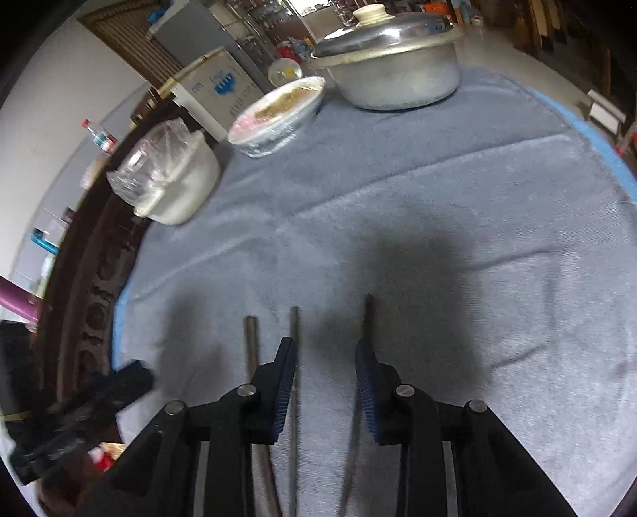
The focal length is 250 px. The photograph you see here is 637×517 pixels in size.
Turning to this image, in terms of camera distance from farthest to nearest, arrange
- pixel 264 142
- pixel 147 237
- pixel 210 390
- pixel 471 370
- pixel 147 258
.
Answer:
1. pixel 147 237
2. pixel 147 258
3. pixel 264 142
4. pixel 210 390
5. pixel 471 370

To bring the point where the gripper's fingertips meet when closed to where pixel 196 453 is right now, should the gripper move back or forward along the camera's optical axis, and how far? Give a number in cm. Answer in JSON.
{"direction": "back", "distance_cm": 6.9}

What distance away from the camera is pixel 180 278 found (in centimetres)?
30.3

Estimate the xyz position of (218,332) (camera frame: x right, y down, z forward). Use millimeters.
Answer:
(-105, 53, 228)

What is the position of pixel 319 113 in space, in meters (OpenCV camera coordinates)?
(-0.004, -0.262, 0.318)

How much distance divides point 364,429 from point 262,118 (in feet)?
1.523

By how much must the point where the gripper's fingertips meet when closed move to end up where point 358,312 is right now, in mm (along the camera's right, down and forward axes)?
(25, -14, 44)

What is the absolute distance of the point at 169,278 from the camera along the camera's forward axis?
0.319 m

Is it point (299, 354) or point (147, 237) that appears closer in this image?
point (299, 354)

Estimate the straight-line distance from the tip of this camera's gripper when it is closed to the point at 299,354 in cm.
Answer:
5.8

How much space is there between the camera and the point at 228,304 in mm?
236

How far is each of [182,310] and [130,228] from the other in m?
0.365

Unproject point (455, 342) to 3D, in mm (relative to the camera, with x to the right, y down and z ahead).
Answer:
(84, 39, 135)

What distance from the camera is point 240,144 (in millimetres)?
325

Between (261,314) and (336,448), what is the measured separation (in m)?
0.129

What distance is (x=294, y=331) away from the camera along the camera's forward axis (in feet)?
0.624

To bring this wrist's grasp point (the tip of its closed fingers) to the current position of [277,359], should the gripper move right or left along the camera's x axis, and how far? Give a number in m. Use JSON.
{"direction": "left", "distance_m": 0.021}

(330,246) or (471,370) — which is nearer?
(471,370)

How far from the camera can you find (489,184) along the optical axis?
0.160 metres

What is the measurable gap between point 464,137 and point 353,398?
260mm

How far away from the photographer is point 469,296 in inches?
5.56

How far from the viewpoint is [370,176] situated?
0.218 meters

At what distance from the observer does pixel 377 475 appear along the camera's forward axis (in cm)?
12.0

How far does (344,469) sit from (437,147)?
288 mm

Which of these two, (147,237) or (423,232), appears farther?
(147,237)

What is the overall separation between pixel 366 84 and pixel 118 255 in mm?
575

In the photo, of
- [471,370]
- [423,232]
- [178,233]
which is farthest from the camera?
[178,233]
